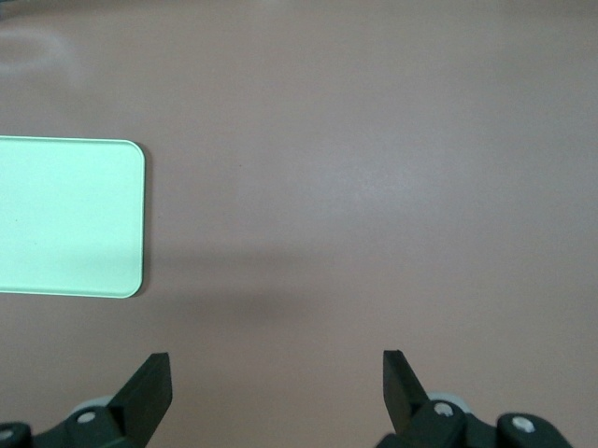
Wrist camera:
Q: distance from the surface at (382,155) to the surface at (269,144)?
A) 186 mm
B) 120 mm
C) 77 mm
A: A
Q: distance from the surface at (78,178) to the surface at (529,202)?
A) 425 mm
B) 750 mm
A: B
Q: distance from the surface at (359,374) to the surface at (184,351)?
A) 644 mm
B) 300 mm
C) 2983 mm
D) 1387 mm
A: B
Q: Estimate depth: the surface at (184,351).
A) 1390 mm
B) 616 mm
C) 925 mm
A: B
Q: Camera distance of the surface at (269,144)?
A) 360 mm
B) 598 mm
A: B
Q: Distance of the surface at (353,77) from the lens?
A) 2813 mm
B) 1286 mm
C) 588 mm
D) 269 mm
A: C
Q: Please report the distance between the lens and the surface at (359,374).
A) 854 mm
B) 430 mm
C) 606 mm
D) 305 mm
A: C
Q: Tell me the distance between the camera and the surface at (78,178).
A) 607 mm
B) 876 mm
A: A
